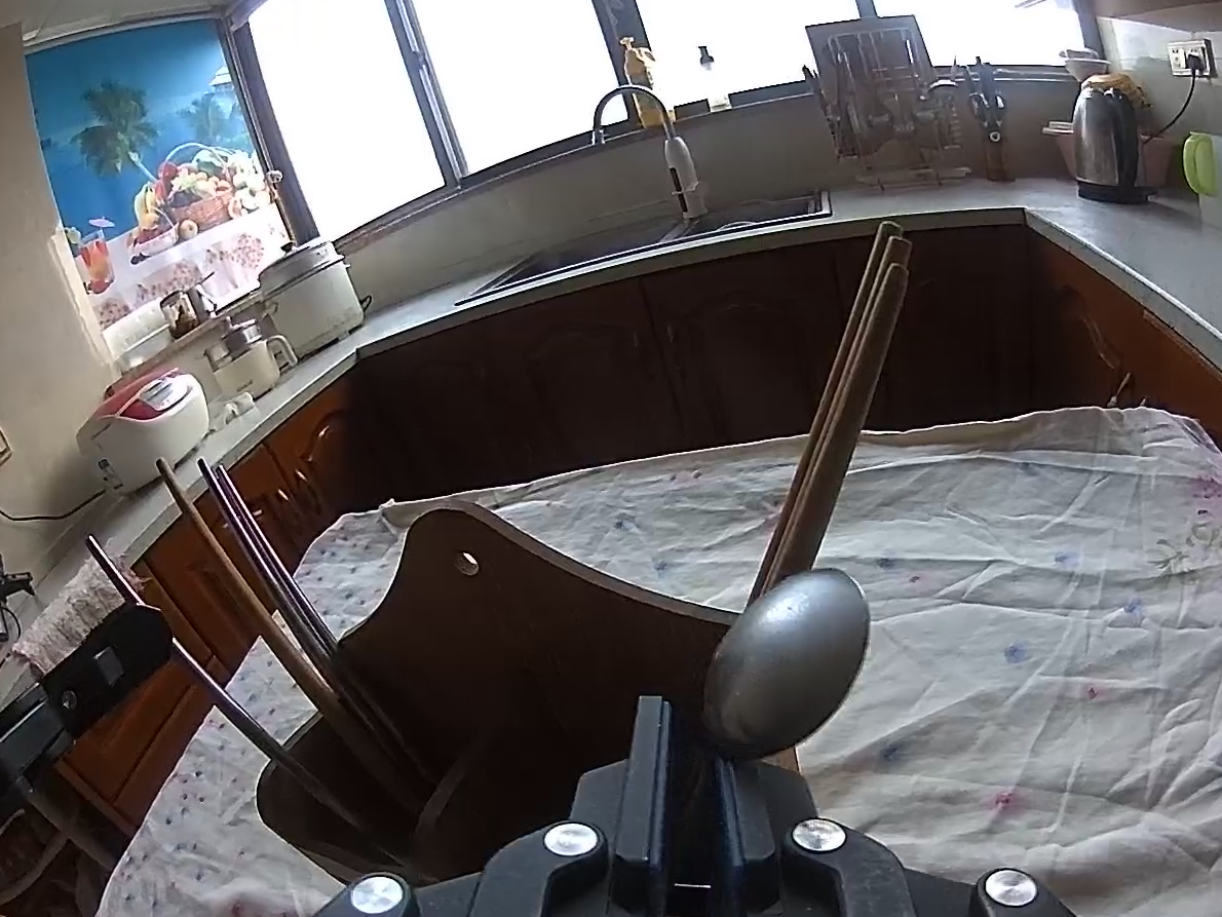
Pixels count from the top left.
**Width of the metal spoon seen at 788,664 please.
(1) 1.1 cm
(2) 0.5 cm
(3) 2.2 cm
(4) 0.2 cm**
(3) 2.2 cm

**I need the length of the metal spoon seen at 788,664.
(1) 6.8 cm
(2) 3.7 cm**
(2) 3.7 cm

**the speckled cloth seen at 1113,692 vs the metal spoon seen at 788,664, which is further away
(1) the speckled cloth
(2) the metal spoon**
(1) the speckled cloth

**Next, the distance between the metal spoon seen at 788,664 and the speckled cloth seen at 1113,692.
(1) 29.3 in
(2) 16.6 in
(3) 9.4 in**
(3) 9.4 in

